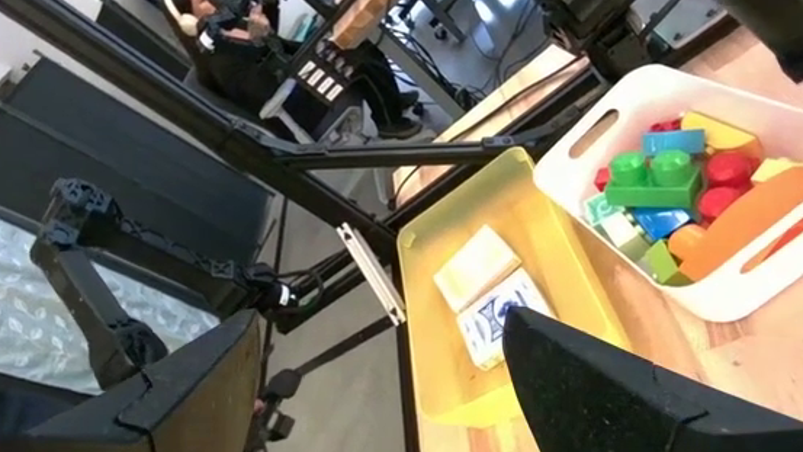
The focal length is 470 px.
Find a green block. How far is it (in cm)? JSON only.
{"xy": [664, 185], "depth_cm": 37.1}
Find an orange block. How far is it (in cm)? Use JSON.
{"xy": [764, 205], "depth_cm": 29.5}
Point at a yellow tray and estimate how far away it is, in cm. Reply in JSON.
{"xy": [429, 241], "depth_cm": 60.4}
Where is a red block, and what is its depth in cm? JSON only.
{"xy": [729, 169], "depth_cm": 35.4}
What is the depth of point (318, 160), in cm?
57.0
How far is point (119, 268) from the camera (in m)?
2.708
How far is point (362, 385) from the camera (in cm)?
194.2
